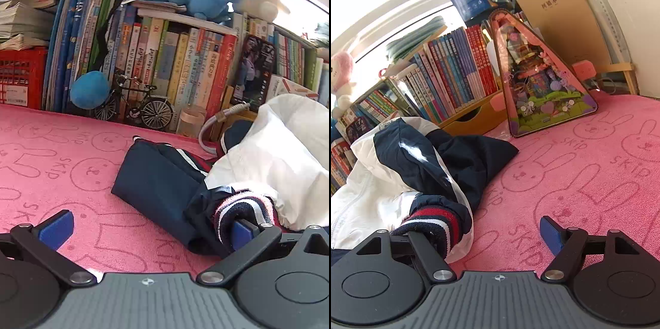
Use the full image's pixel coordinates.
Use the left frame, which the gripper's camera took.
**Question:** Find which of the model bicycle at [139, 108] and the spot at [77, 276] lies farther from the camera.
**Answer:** The farther one is the model bicycle at [139, 108].

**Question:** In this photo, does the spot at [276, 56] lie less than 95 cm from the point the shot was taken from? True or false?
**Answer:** True.

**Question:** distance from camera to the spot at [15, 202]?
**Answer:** Maybe 19.2 cm.

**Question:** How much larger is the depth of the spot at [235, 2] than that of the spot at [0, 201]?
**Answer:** The spot at [235, 2] sits 16.1 cm further back.

